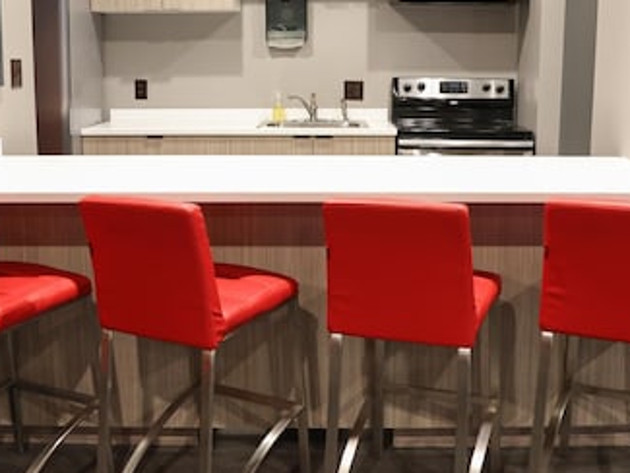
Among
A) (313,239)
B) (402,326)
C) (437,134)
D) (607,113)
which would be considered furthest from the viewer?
(437,134)

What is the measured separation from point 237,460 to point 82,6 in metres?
2.90

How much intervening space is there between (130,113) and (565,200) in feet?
11.8

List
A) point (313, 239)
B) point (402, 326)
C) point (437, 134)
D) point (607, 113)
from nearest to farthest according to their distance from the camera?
point (402, 326) → point (313, 239) → point (607, 113) → point (437, 134)

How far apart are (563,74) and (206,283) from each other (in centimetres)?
362

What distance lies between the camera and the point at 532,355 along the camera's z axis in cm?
285

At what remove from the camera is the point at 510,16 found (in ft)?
17.6

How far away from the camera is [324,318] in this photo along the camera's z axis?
2836 millimetres

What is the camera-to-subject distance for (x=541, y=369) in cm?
241

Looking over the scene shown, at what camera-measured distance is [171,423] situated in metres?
2.91

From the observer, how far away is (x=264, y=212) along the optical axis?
2.75m

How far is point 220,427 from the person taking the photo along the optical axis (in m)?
2.93

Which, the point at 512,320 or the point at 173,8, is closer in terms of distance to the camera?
the point at 512,320

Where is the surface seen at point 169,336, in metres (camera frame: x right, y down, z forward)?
(-0.37, 0.25, 2.33)

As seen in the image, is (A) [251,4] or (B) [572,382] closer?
(B) [572,382]

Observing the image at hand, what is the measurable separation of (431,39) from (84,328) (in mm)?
3229

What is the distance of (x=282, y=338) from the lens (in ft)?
9.39

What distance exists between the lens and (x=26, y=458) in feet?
9.53

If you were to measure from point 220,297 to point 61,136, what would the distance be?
8.10 feet

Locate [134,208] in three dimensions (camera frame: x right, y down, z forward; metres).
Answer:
(-0.44, -0.07, 2.24)

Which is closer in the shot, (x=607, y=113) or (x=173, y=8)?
(x=607, y=113)

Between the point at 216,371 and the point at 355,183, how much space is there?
0.76m

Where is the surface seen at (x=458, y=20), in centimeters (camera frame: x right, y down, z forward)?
(85, -128, 536)
